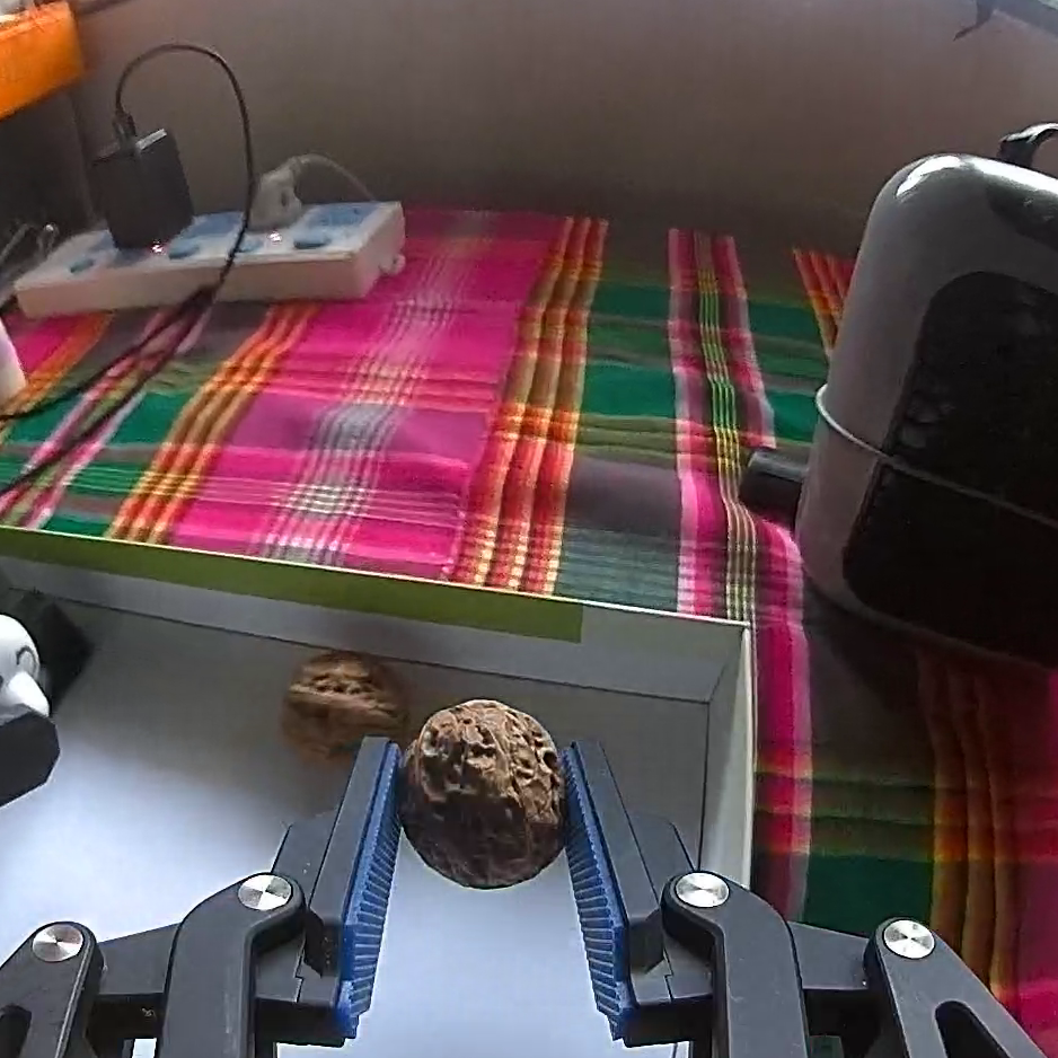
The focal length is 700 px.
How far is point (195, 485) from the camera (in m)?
0.24
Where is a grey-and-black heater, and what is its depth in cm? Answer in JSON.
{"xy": [1032, 415], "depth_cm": 11.1}
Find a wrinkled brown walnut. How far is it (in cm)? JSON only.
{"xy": [482, 808], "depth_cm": 10.0}
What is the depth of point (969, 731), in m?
0.16
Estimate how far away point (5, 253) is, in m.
0.41
